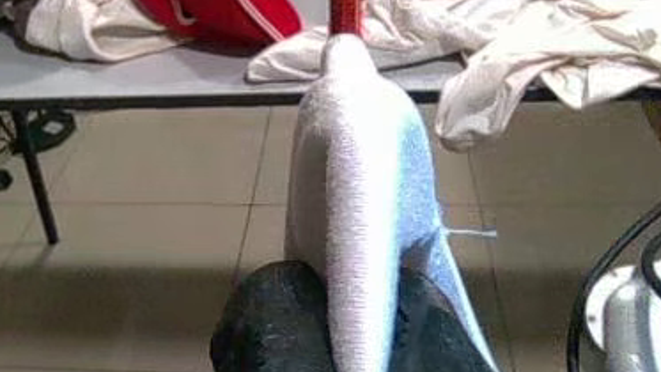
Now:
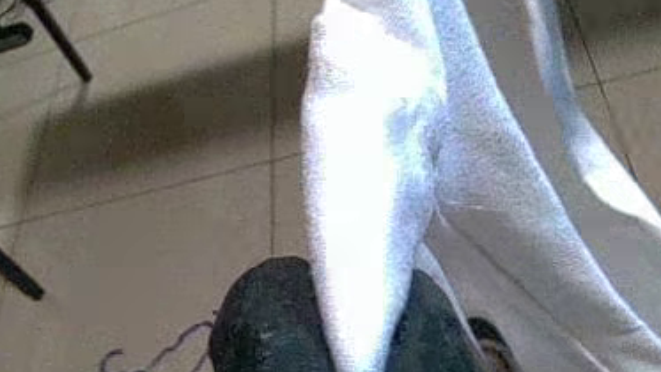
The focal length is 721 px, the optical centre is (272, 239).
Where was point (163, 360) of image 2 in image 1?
out of view
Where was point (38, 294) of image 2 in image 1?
out of view
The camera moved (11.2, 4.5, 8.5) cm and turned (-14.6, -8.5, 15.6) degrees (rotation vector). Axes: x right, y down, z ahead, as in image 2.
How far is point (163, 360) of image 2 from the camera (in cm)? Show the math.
Match in image 1: out of view, so can't triangulate
Estimated depth: about 112.0 cm
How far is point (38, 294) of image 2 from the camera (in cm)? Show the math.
Match in image 1: out of view, so can't triangulate
Estimated depth: about 128.0 cm
